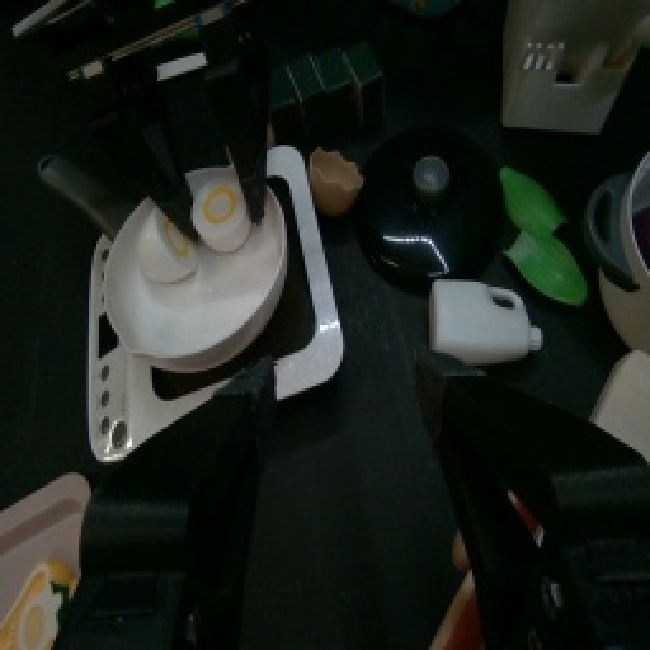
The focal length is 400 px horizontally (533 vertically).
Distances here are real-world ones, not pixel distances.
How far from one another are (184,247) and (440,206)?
0.176 meters

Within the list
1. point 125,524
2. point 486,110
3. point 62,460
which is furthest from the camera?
point 486,110

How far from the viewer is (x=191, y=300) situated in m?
0.255

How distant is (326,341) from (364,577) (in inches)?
4.06

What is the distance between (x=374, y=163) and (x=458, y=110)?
84 millimetres

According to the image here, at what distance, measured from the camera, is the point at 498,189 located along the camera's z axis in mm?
290

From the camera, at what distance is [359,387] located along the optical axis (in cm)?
26.3

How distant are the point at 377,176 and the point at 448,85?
0.335 feet

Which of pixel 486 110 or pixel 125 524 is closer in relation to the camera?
pixel 125 524

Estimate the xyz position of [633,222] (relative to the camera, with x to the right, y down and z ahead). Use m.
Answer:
(0.195, -0.049, 0.248)

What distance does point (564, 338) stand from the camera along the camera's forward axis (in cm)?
25.5

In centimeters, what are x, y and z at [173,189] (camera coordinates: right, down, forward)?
(-8.8, -6.0, 23.2)

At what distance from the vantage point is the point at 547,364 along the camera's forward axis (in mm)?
251

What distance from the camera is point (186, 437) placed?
0.091 m

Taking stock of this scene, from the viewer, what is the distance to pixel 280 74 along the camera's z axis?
316 mm

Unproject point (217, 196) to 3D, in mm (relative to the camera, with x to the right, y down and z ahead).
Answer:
(-67, -61, 251)

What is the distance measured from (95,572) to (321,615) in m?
0.177

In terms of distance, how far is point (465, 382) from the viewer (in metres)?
0.112

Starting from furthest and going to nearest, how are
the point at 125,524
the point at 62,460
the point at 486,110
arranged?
the point at 486,110 → the point at 62,460 → the point at 125,524

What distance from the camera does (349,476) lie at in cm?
24.3

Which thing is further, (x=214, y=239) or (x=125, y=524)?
(x=214, y=239)

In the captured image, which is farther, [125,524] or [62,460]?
[62,460]

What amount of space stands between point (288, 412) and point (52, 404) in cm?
17.3
